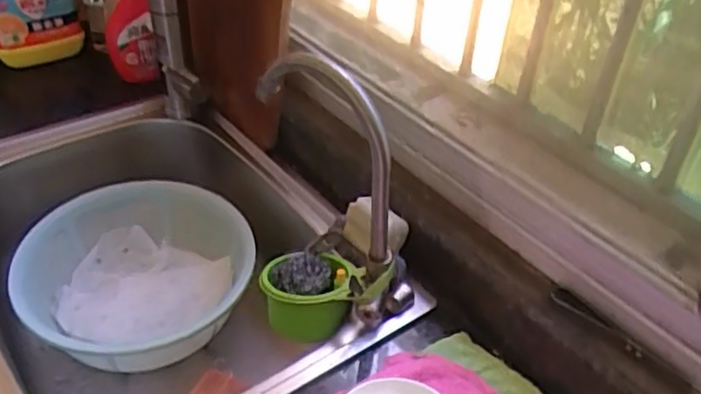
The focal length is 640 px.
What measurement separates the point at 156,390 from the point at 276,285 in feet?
0.91

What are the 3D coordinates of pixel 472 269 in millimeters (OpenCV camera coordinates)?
(128, 77, 676)

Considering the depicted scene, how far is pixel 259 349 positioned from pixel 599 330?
1.483ft

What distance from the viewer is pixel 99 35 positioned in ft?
3.69

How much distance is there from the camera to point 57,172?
3.373 ft

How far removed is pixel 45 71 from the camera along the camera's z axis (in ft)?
3.54

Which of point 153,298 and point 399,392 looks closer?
point 399,392

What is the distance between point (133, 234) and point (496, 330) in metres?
0.58

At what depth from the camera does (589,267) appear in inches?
23.50

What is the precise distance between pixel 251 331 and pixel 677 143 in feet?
1.88

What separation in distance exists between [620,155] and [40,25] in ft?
3.04

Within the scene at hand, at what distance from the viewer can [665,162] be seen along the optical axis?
720 millimetres

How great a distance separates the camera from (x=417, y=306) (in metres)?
0.71

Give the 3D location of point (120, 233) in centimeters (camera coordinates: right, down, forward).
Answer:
(-35.0, 5.5, 97.8)

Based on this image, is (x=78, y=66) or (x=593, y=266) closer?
(x=593, y=266)

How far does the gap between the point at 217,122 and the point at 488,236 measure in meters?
0.47

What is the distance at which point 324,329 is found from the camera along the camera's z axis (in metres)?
0.70

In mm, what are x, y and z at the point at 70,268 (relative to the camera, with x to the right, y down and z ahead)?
(-403, 102, 922)

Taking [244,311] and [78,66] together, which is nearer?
[244,311]

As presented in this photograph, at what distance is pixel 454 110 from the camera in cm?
86.9

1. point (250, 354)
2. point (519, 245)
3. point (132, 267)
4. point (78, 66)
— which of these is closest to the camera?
point (519, 245)

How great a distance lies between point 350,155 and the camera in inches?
32.07

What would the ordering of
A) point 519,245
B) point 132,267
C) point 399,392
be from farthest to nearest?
point 132,267 > point 519,245 > point 399,392
